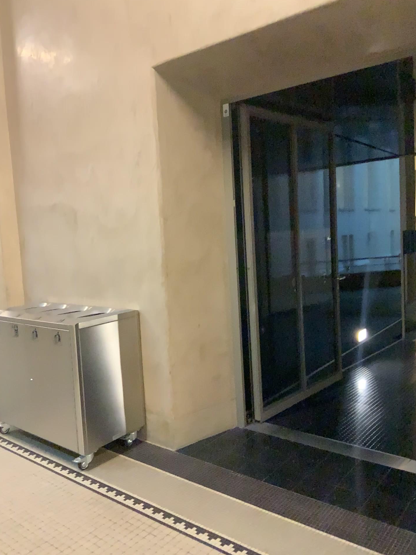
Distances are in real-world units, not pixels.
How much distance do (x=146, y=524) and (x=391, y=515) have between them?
4.30 feet

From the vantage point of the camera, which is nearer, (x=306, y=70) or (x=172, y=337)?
(x=306, y=70)

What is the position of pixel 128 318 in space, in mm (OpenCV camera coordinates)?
(-567, 291, 3329)

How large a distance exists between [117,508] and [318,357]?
9.51ft

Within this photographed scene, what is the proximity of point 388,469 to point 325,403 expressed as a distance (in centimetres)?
125

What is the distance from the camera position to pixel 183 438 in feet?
11.3

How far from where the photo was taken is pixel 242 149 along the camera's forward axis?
3526 mm

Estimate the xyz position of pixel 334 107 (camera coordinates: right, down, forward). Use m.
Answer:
(1.19, -1.60, 4.38)

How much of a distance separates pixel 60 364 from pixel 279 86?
248 cm

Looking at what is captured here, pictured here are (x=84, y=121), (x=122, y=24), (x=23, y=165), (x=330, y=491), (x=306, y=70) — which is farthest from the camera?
(x=23, y=165)

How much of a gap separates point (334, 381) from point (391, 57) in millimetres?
3011

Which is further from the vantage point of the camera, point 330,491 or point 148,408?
point 148,408

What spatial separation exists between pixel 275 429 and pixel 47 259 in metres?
2.42

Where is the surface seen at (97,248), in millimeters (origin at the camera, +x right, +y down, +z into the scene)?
(-877, -234, 3709)

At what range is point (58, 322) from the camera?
3170 mm

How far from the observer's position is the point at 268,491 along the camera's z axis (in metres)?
2.76

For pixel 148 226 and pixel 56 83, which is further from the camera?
pixel 56 83

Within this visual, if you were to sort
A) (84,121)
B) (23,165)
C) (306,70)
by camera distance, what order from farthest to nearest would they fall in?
(23,165) → (84,121) → (306,70)

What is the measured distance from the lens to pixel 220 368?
3648 millimetres

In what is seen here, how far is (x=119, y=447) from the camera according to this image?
341 cm

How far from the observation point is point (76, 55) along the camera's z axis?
11.8ft

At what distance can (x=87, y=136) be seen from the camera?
144 inches

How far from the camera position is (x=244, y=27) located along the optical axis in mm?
2657
